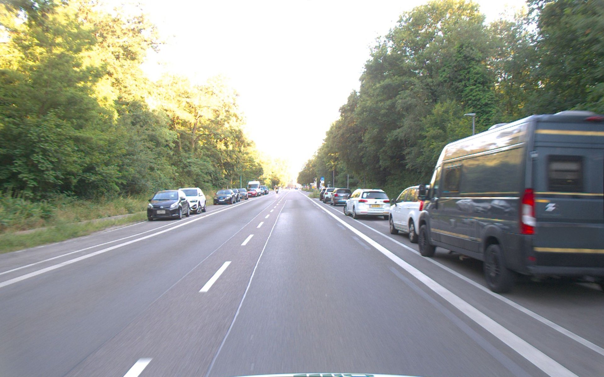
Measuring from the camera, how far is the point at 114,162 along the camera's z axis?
34.0 meters

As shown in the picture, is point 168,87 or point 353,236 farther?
point 168,87

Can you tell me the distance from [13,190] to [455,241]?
79.3 feet

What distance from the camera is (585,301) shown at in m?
7.25

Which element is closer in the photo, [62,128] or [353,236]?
[353,236]

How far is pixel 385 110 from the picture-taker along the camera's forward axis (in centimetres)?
4226

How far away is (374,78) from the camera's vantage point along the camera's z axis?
46.3 metres

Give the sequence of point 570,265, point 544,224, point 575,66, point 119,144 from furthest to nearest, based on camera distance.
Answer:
point 119,144, point 575,66, point 544,224, point 570,265

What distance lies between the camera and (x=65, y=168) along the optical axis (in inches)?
1097

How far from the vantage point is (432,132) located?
3317 cm

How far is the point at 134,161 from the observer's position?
1467 inches

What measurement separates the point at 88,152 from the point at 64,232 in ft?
49.8

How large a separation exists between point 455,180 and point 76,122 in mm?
27778

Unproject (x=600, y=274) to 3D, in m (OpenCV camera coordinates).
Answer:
(3.94, 1.14, 6.83)

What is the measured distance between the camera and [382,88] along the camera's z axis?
42181 millimetres

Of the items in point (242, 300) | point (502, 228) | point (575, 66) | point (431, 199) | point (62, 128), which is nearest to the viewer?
point (242, 300)

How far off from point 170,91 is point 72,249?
53917mm

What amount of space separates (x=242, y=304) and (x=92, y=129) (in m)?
30.2

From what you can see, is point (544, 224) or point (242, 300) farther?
point (242, 300)

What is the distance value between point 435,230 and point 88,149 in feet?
91.6

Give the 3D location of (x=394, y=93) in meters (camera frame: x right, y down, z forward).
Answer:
(7.63, -7.63, 44.05)

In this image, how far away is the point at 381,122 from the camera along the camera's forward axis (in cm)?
4442

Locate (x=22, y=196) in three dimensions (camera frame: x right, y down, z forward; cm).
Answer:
(-1404, 52, 2507)
